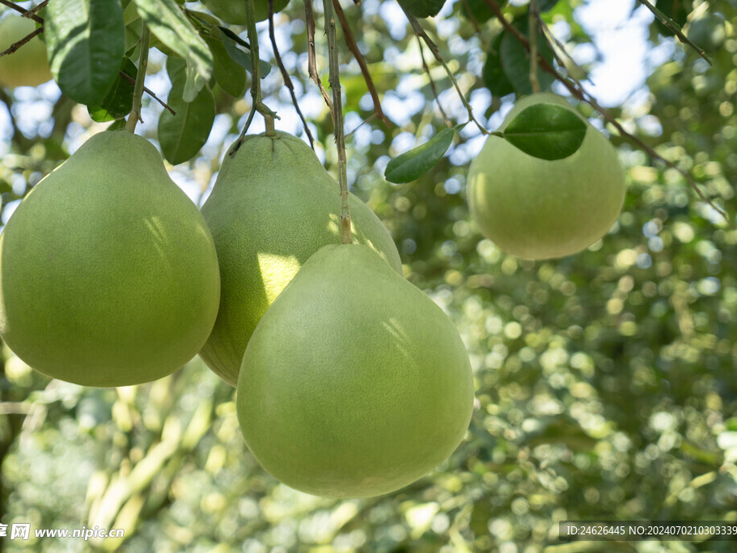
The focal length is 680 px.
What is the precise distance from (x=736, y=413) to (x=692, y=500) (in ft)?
1.40

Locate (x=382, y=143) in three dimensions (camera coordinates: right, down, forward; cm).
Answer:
(5, -51, 261)

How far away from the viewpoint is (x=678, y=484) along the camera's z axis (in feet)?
9.20

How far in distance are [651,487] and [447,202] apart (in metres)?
1.70

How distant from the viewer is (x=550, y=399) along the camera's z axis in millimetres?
2958

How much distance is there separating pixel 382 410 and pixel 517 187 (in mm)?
778

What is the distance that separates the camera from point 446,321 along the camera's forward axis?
2.16ft

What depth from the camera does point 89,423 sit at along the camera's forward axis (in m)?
2.41

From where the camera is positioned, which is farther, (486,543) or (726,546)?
(486,543)

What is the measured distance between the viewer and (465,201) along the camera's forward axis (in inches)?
116

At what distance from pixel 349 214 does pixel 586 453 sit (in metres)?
2.19

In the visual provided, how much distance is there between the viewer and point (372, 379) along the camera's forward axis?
1.89 ft

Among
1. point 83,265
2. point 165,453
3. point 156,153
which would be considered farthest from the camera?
point 165,453

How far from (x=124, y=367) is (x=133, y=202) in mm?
160

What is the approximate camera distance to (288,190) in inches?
29.7

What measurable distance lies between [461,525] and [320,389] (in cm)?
175

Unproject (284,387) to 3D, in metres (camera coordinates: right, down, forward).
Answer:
(-0.07, 0.10, 0.59)

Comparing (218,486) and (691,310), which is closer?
(691,310)

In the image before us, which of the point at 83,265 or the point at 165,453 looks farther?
the point at 165,453

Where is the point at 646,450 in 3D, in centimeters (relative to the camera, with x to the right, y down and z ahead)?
(133, 83, 325)

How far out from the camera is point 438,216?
299cm

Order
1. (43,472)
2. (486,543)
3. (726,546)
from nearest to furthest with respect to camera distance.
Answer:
(726,546), (486,543), (43,472)

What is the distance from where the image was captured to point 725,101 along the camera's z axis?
2.73m
